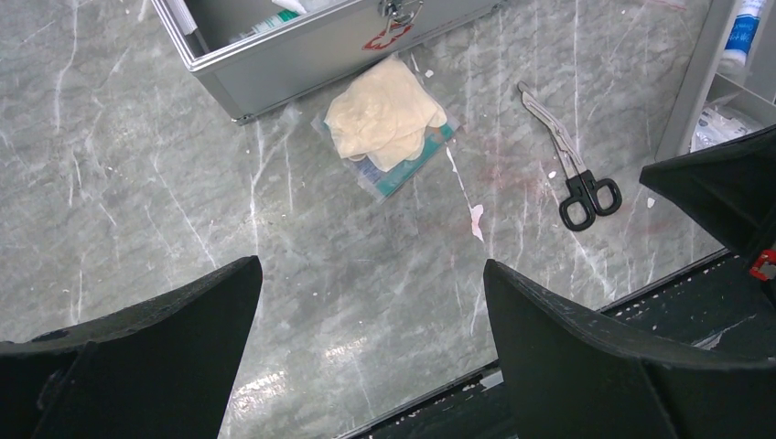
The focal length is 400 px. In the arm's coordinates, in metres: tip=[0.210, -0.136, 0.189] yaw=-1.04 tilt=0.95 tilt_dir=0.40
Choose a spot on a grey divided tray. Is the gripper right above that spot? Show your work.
Grey divided tray: pixel (706, 86)
Going straight down, the gripper lands at: (339, 252)
Error right in the picture: about 0.314 m
Error up in the picture: about 0.148 m
Picture right, in the arm's axes = (cos(yaw), sin(yaw)) = (cos(-1.04), sin(-1.04)) = (0.506, -0.862)
Picture up, in the arm's axes = (-sin(yaw), cos(yaw)) = (0.862, 0.506)
Move = error right * picture right + error up * picture up = 0.314 * (0.506, -0.862) + 0.148 * (0.862, 0.506) = (0.286, -0.196) m
Target = tip + move = (0.210, -0.136) + (0.286, -0.196) = (0.496, -0.332) m
Length of the move = sqrt(0.286^2 + (-0.196)^2) = 0.347 m
Lined up (within 0.02 m)? 0.347 >= 0.02, so no
